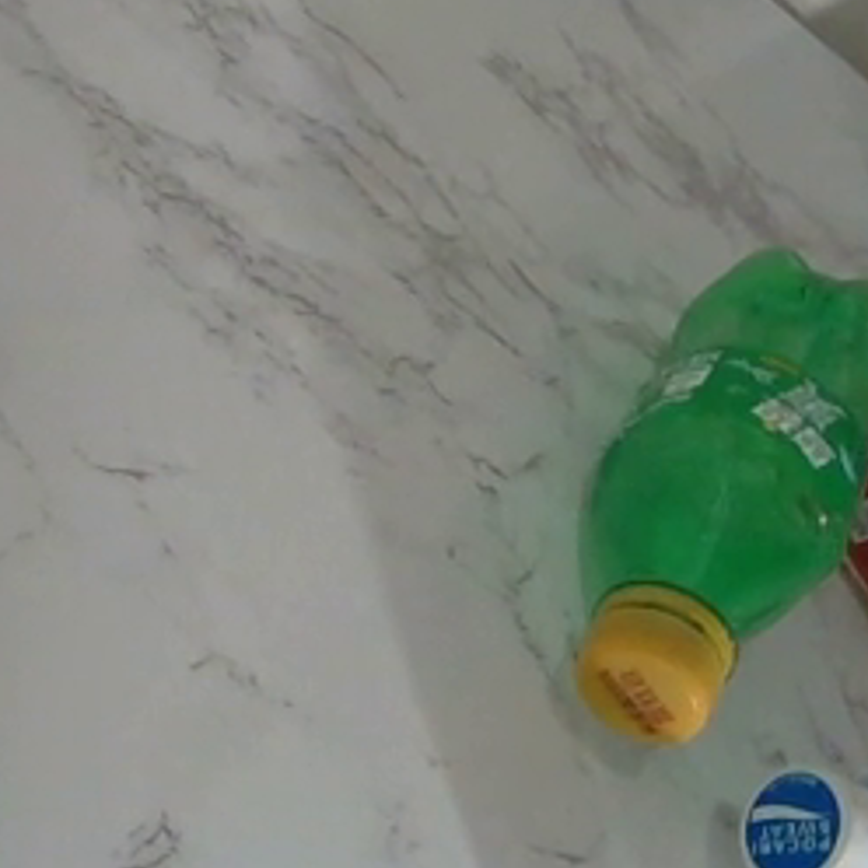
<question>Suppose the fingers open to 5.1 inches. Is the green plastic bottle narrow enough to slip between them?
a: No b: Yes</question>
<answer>b: Yes</answer>
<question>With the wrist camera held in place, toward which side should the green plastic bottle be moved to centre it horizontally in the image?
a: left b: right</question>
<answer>a: left</answer>
